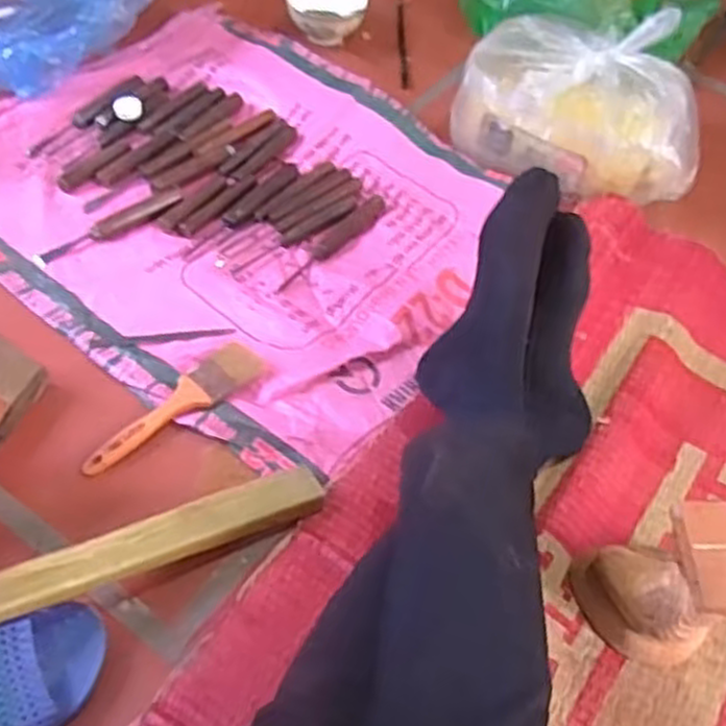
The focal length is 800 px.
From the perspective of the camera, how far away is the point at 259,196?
0.89m

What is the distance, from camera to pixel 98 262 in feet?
2.71

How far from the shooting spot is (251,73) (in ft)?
3.27

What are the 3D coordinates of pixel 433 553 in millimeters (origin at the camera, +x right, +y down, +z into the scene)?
(47, 126, 534)

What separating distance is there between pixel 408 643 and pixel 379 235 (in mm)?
494

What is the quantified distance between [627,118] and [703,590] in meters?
0.53

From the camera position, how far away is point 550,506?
68.4cm

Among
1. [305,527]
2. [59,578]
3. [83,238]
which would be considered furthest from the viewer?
[83,238]

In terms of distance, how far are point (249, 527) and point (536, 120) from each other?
522mm

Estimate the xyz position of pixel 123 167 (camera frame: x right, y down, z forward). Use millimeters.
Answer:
(-270, -221, 897)

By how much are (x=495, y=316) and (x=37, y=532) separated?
414 mm

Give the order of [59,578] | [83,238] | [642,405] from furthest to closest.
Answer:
[83,238] → [642,405] → [59,578]

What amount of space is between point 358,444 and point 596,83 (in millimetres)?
480

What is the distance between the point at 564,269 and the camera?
0.67 metres

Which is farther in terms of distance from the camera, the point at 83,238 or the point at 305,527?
the point at 83,238

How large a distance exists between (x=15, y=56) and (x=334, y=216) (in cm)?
41.8

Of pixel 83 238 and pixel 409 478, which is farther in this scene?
pixel 83 238

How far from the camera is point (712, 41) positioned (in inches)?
44.97

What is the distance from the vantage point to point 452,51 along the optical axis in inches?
42.87

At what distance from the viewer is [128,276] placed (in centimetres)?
81.3

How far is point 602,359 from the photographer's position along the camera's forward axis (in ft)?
2.62

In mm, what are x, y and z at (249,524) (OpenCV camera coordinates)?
(-91, 129, 645)

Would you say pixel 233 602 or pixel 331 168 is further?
pixel 331 168
